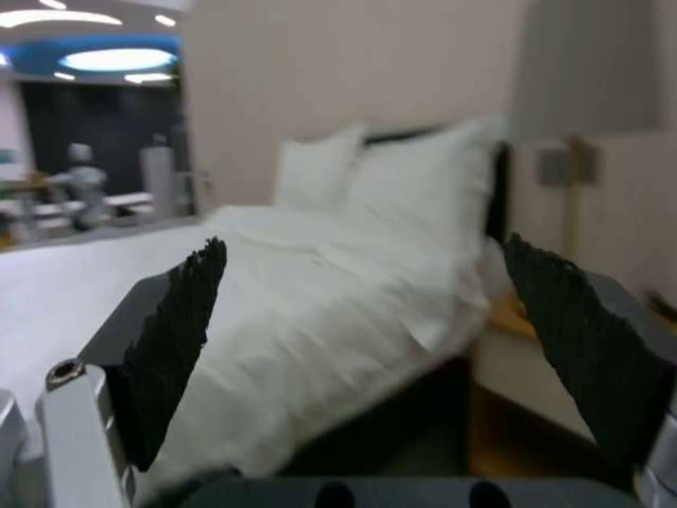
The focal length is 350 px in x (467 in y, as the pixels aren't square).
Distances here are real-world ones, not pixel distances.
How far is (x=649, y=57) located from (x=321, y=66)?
5.037 feet

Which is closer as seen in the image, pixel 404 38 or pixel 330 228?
pixel 330 228

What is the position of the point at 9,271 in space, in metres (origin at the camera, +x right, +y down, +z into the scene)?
(-1.100, 0.036, 1.130)

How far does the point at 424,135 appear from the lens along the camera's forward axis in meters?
1.438

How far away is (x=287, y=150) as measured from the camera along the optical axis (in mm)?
1986

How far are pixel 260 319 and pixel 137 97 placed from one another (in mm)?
5009

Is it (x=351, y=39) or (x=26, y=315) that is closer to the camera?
(x=26, y=315)

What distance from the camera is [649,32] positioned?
2.322 ft

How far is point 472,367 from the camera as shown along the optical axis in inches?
38.62

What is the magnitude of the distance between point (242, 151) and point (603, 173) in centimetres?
250.5

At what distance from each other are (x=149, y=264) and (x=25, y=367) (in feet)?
1.884

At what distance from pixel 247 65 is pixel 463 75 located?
1.826 meters

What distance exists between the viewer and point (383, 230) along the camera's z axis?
42.45 inches

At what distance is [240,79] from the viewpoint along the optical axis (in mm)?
2717

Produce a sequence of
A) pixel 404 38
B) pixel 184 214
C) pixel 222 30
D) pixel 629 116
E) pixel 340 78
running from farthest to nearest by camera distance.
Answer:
pixel 184 214 → pixel 222 30 → pixel 340 78 → pixel 404 38 → pixel 629 116

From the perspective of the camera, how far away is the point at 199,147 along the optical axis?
3.660 metres

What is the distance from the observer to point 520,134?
0.853 metres

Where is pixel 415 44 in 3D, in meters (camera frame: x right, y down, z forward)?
(0.316, -0.685, 1.471)

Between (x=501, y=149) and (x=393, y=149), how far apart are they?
17.37 inches

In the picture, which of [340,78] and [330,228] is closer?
[330,228]

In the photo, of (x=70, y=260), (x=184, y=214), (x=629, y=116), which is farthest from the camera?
(x=184, y=214)

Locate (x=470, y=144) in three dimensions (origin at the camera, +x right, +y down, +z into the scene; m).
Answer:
(0.452, -0.293, 1.200)

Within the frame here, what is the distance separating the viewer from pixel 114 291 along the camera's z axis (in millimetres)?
893
